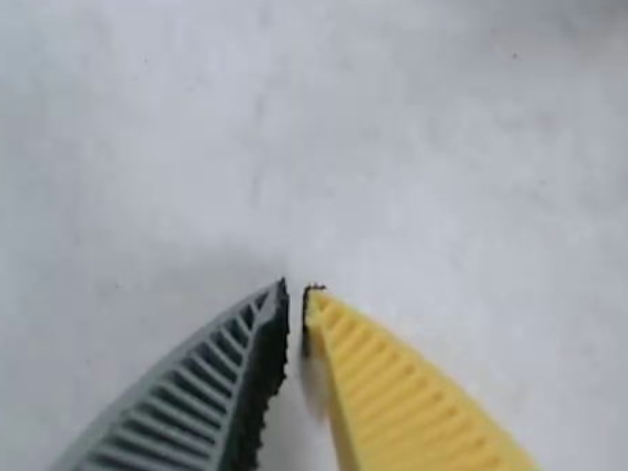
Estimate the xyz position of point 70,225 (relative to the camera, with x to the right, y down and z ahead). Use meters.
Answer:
(-0.060, -0.003, 0.158)

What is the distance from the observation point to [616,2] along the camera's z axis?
14.1 cm

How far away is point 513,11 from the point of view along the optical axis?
14.5 cm

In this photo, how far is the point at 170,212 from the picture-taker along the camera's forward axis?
0.153m

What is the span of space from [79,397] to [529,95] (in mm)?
126

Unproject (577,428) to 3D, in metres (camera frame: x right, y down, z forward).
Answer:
(0.054, 0.040, 0.128)

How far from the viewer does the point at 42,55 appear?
0.552ft

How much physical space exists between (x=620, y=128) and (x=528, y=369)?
0.057 meters

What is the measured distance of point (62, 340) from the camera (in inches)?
6.01

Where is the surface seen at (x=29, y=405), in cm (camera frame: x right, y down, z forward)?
(-6.7, 4.0, 15.2)

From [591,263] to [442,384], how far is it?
5.3cm

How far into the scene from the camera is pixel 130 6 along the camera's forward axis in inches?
6.52

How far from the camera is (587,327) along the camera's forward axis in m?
0.130

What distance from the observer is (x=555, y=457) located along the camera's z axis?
0.421 feet

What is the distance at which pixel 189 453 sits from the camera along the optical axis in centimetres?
9.0

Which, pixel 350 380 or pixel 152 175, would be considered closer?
pixel 350 380

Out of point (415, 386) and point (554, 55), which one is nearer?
point (415, 386)

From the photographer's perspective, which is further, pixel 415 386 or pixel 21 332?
pixel 21 332

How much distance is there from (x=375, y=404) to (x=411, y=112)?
0.243 feet

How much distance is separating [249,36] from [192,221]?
4.9 centimetres

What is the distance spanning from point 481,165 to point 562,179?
18mm
